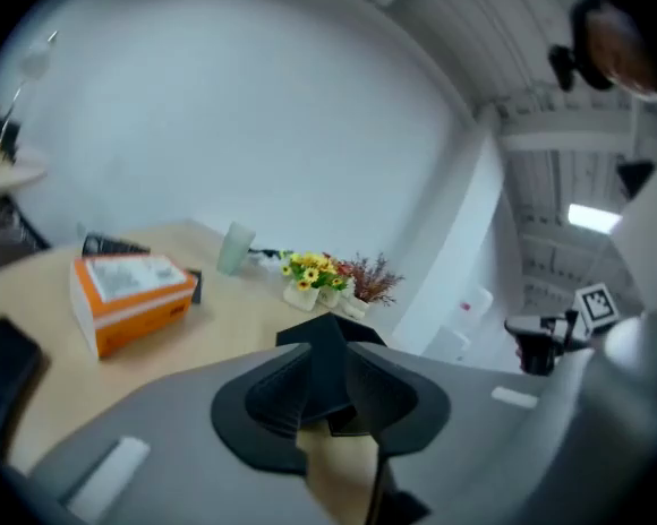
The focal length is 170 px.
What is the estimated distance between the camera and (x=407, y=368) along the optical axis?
7.1 cm

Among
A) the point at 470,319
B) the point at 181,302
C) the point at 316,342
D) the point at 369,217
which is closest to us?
the point at 181,302

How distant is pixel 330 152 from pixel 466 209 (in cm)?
98.5

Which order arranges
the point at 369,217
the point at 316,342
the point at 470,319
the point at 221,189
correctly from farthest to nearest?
1. the point at 470,319
2. the point at 369,217
3. the point at 221,189
4. the point at 316,342

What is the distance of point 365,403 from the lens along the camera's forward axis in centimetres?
8.3

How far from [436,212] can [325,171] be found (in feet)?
2.81

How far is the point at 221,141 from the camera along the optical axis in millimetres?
631

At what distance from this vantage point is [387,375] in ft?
0.22

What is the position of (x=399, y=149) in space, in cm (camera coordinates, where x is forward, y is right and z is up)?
(94.2, 45.6, 73.0)

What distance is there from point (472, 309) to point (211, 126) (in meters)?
2.19

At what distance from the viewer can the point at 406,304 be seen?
1034mm

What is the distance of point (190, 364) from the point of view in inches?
6.48

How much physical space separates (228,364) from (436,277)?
122.6 cm

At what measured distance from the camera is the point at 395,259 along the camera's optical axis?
1182 millimetres

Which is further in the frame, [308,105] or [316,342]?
[308,105]

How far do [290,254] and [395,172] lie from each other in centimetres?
90.0

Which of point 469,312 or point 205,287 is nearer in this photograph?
point 205,287

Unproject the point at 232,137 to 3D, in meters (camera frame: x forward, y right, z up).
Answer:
(0.642, -0.453, 0.595)

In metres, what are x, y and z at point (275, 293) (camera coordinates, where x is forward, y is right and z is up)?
(0.514, -0.164, -0.097)

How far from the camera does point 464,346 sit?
1144 mm

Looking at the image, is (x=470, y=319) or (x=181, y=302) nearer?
(x=181, y=302)

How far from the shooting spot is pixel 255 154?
70.7 cm

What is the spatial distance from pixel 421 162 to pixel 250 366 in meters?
1.41
